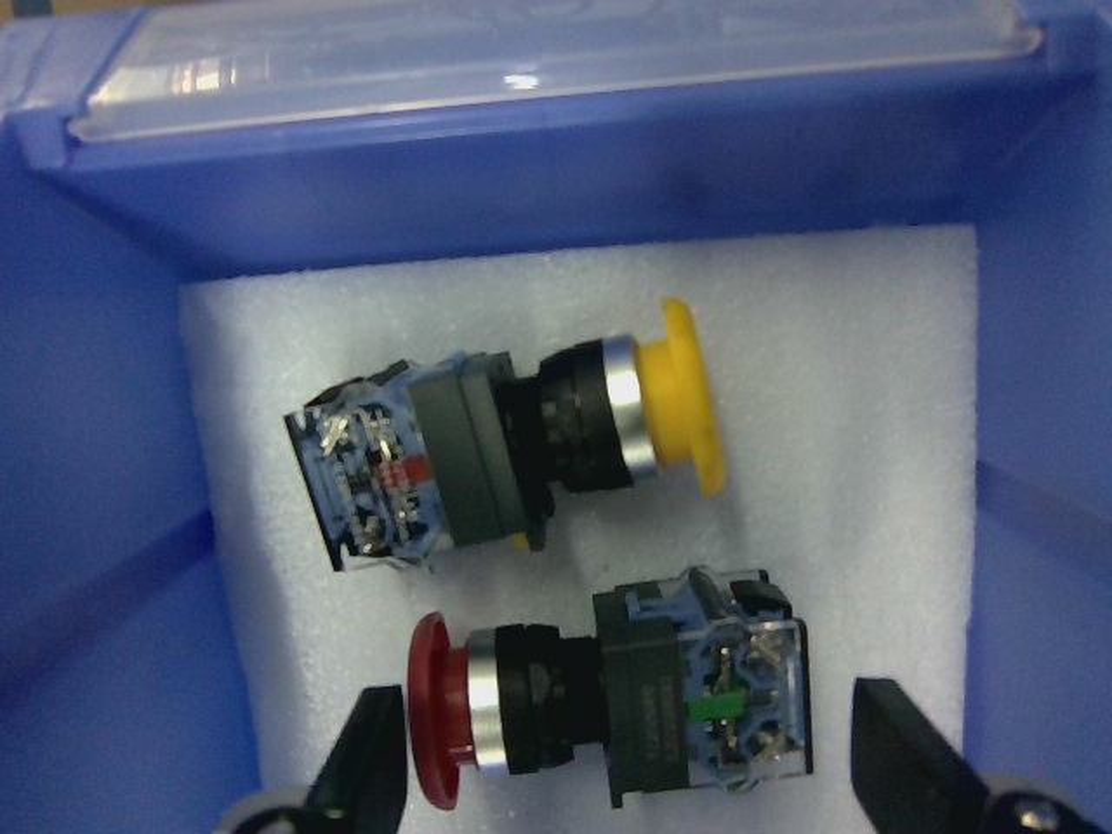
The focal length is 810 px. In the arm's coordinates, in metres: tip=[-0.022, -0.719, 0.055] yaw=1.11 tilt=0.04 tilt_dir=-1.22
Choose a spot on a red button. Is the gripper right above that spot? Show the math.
Red button: at (608, 713)
Where the gripper would land: (623, 709)
Error right in the image: about -0.004 m
Error up in the image: about 0.000 m
Image right, in the arm's axes = (cos(yaw), sin(yaw)) = (cos(1.11), sin(1.11)) = (0.445, 0.896)
Image up, in the arm's axes = (-sin(yaw), cos(yaw)) = (-0.896, 0.445)
Move = error right * image right + error up * image up = -0.004 * (0.445, 0.896) + 0.000 * (-0.896, 0.445) = (-0.002, -0.004) m
New position = tip + move = (-0.022, -0.719) + (-0.002, -0.004) = (-0.024, -0.723) m
Distance to move = sqrt((-0.002)^2 + (-0.004)^2) = 0.004 m
Lined up (within 0.02 m)? 0.004 < 0.02, so yes
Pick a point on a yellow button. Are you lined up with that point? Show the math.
Yellow button: at (506, 452)
Where the gripper would land: (623, 709)
Error right in the image: about -0.022 m
Error up in the image: about 0.053 m
Image right, in the arm's axes = (cos(yaw), sin(yaw)) = (cos(1.11), sin(1.11)) = (0.445, 0.896)
Image up, in the arm's axes = (-sin(yaw), cos(yaw)) = (-0.896, 0.445)
Move = error right * image right + error up * image up = -0.022 * (0.445, 0.896) + 0.053 * (-0.896, 0.445) = (-0.057, 0.004) m
New position = tip + move = (-0.022, -0.719) + (-0.057, 0.004) = (-0.079, -0.715) m
Distance to move = sqrt((-0.057)^2 + 0.004^2) = 0.057 m
Lined up (within 0.02 m)? 0.057 >= 0.02, so no
